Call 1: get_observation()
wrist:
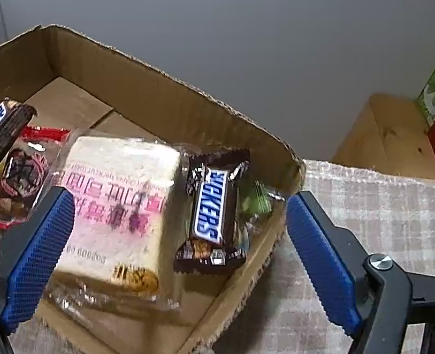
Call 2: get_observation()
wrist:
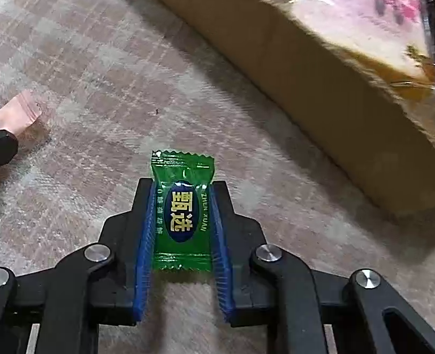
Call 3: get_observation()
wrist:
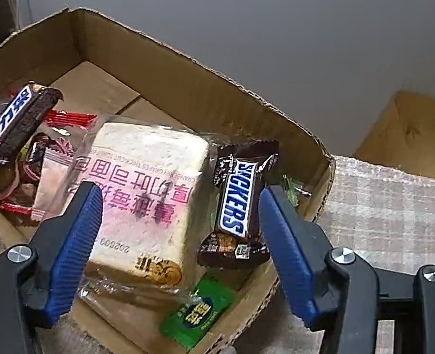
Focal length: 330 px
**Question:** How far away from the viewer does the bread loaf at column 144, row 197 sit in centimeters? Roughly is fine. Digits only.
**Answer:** 19

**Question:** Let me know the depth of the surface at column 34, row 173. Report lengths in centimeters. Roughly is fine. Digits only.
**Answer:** 20

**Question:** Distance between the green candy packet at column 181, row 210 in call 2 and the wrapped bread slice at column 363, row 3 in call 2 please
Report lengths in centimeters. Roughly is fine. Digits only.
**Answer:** 13

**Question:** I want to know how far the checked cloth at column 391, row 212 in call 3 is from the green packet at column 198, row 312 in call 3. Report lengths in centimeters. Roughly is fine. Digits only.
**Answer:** 17

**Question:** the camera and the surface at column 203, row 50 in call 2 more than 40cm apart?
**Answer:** Nope.

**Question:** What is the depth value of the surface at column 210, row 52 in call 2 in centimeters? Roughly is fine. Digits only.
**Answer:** 17

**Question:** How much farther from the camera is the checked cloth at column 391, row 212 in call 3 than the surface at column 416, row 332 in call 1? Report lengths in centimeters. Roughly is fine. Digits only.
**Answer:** 4

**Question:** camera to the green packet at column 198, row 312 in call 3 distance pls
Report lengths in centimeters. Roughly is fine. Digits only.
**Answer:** 19

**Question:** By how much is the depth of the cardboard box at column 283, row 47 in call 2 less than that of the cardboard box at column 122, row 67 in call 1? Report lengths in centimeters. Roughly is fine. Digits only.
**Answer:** 12

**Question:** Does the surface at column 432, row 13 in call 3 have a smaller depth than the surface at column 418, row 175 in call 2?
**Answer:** Nope.

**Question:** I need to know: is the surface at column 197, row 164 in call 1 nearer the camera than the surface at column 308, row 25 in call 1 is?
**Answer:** Yep.

